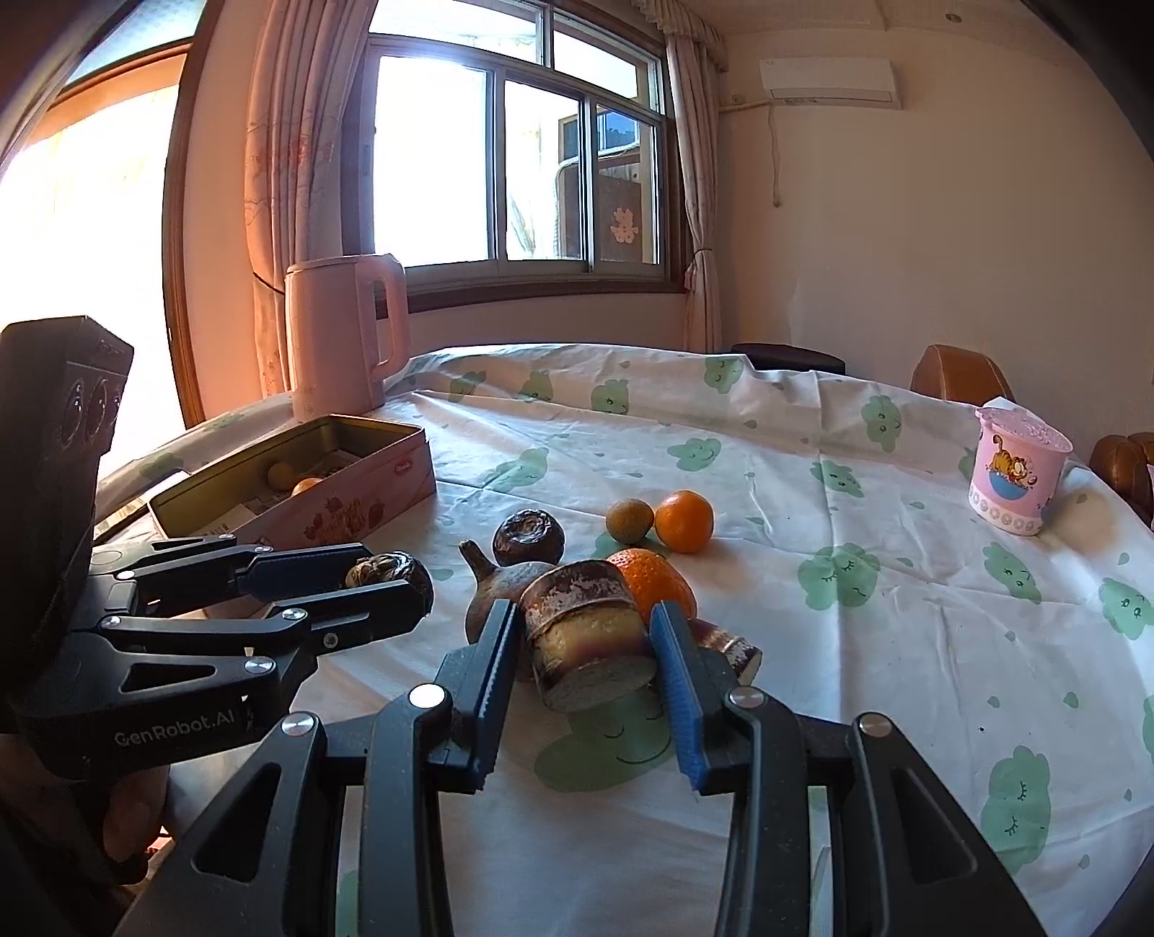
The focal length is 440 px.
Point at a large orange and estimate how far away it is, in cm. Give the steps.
Pixel: (683, 518)
Edges: (684, 490), (684, 552)
Size in pixels = 552 − 490 = 62 px
Actual size ≈ 3.4 cm
Distance = focal length × actual size ÷ size in pixels = 440 × 3.4 ÷ 62 = 24.1 cm
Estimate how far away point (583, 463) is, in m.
0.350
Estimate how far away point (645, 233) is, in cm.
207.1
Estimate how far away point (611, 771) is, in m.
0.128
